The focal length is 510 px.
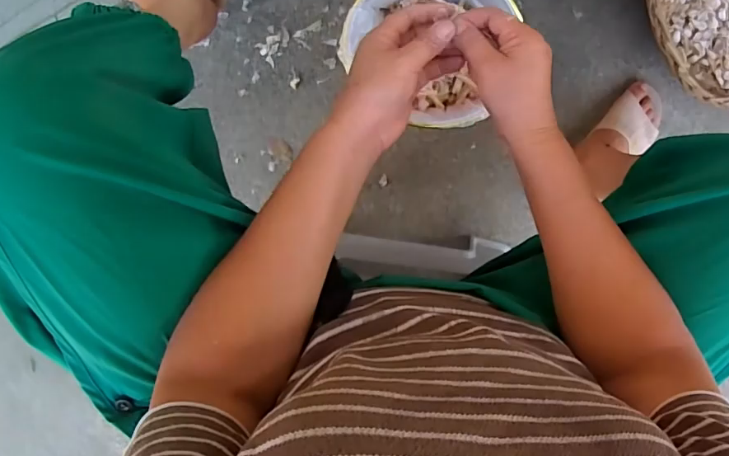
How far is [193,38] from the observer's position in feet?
1.897

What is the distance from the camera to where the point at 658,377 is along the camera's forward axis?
0.313m

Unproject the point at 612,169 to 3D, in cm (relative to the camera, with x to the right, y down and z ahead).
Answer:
(33.4, -8.8, 63.5)

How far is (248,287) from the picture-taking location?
12.66 inches

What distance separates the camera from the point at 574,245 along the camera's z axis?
1.154 feet

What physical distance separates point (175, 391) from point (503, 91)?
0.314 metres

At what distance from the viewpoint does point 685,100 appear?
2.448ft

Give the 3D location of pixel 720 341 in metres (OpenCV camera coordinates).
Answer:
(0.296, 0.092, 0.343)

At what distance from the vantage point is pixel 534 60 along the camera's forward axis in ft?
1.186

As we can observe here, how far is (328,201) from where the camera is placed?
363mm

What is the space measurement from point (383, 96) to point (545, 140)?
0.125 m

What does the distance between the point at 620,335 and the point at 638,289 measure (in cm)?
3.8

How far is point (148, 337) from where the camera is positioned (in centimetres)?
31.8

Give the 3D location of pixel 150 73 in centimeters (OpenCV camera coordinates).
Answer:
(-18.3, -12.9, 38.5)

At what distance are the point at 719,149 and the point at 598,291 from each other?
0.649 feet

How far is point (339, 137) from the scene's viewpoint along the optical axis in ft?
1.173
